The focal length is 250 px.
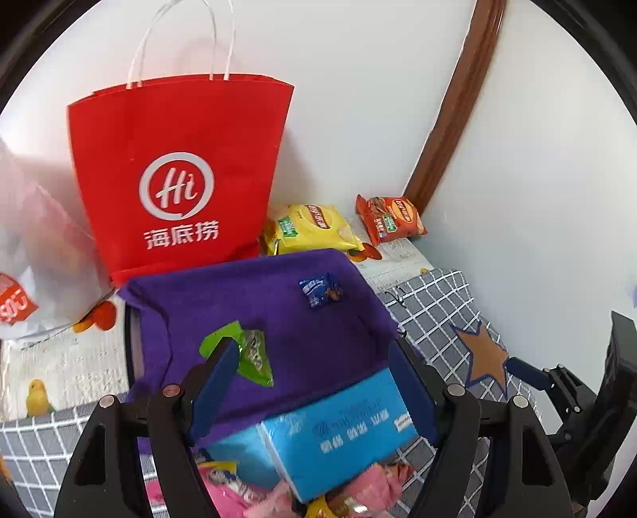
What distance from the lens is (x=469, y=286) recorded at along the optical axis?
1.829 feet

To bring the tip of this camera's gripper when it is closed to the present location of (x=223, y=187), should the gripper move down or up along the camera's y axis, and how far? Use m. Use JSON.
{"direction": "up", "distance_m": 0.135}

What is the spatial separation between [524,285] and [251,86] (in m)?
0.636

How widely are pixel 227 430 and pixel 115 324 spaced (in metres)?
0.211

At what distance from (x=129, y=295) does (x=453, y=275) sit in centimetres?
62.7

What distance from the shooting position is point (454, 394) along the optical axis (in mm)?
66

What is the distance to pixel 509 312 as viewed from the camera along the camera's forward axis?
0.461m

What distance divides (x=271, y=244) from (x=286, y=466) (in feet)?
0.998

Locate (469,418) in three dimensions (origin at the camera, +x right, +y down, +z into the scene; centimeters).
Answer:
(4.8, 4.3, 5.4)

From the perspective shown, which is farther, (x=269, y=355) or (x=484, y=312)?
(x=484, y=312)

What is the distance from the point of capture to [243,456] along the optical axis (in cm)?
19.8

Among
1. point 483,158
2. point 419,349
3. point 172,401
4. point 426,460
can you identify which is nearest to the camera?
point 172,401

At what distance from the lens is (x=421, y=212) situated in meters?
0.644

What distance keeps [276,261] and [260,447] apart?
9.88 inches

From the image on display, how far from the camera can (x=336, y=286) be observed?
1.248 feet

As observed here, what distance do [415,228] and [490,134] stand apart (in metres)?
0.323

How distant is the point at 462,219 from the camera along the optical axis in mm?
540

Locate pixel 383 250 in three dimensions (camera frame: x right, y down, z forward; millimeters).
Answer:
(148, -56, 510)

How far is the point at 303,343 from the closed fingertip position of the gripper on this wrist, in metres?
0.186

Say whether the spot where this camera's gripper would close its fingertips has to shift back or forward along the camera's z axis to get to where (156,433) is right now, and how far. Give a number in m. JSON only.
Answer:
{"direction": "back", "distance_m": 0.082}

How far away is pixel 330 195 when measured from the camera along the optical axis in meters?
0.505

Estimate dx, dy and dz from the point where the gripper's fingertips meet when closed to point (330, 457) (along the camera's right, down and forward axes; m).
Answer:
(0.015, 0.125, 0.043)

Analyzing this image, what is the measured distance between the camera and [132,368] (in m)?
0.202

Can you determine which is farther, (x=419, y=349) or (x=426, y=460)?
(x=419, y=349)

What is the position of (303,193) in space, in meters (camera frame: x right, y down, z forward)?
(-0.020, -0.165, 0.468)

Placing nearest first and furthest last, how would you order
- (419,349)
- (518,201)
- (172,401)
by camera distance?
(172,401)
(419,349)
(518,201)

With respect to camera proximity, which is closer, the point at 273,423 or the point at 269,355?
the point at 273,423
